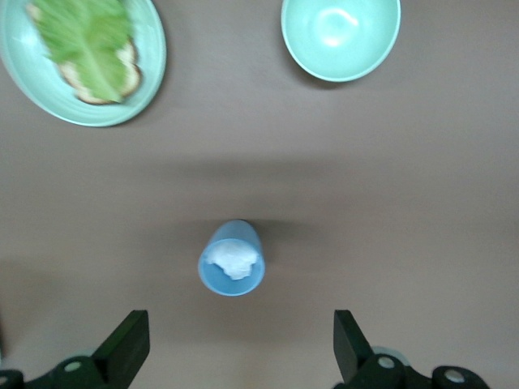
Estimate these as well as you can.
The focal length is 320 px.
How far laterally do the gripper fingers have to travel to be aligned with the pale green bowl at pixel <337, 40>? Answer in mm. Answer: Something like 107 millimetres to the right.
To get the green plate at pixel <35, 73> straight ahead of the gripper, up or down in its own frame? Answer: Move up.
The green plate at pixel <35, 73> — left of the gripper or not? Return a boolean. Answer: True
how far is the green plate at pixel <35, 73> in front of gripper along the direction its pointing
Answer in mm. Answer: 256 millimetres forward.
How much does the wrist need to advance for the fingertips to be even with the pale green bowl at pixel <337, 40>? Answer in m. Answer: Estimated 0.26 metres.
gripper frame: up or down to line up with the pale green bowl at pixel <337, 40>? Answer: It's up in the gripper's frame.
